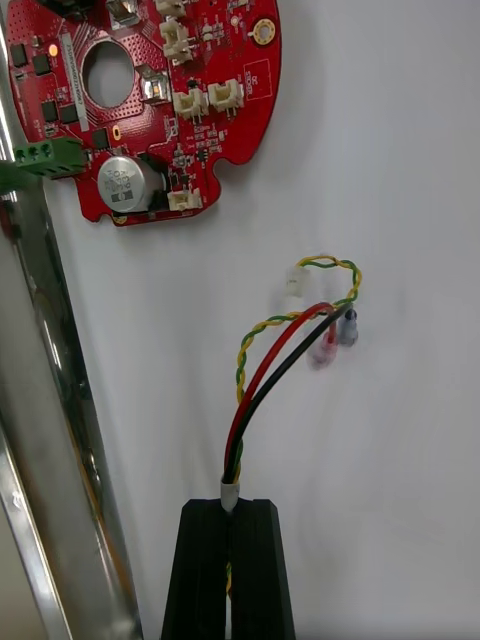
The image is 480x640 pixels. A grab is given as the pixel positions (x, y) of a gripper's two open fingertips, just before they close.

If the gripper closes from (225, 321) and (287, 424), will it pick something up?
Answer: Yes

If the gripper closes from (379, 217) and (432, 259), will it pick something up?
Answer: No

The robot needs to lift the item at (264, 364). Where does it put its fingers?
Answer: [[264, 311], [315, 373]]

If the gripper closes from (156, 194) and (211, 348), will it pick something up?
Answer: No

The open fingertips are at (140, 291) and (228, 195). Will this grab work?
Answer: No

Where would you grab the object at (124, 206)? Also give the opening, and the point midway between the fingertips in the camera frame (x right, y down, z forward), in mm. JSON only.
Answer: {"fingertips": [[120, 240], [193, 142]], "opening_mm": 40, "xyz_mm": [-24, -39, 124]}

